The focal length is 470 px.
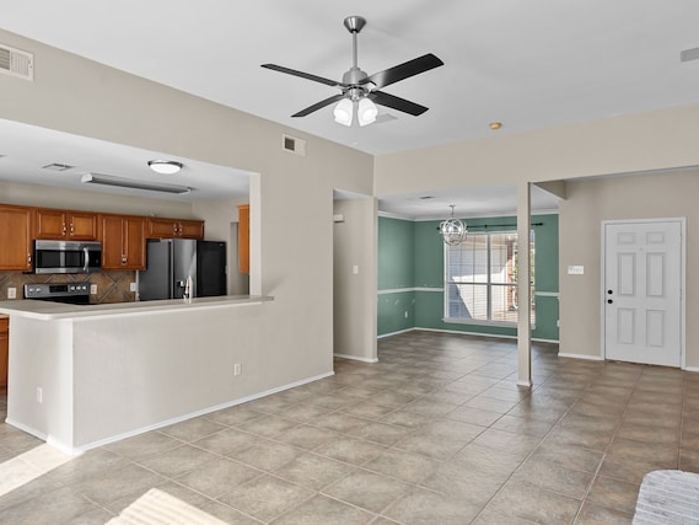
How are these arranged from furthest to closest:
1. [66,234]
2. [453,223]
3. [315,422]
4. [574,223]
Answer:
[453,223] → [574,223] → [66,234] → [315,422]

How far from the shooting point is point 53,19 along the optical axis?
2807 mm

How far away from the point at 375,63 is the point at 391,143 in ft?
7.62

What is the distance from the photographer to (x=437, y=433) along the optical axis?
379cm

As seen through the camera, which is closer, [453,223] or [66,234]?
[66,234]

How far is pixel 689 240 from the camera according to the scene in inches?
240

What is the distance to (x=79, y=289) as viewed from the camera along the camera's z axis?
5.88 metres

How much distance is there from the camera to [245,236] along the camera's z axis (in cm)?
570

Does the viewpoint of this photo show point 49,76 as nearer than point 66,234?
Yes

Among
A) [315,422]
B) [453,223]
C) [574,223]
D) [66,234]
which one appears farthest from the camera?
[453,223]

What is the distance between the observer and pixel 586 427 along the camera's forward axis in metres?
3.97

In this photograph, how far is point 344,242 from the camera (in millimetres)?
6707

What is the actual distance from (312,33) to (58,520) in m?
3.19

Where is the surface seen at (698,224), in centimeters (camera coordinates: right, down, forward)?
(440, -48, 605)

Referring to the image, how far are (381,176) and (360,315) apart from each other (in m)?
1.93

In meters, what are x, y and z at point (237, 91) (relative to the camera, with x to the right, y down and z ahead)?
(-0.97, -1.47, 4.03)

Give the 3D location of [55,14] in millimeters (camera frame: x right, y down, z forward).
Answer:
(-1747, -1476, 2753)

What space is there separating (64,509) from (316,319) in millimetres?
3231

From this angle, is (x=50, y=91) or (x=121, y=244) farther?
(x=121, y=244)

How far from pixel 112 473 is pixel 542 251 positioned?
7438 millimetres

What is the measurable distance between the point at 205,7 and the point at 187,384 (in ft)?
9.66

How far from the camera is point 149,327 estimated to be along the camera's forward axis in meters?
3.81

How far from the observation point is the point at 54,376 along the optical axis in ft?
11.4
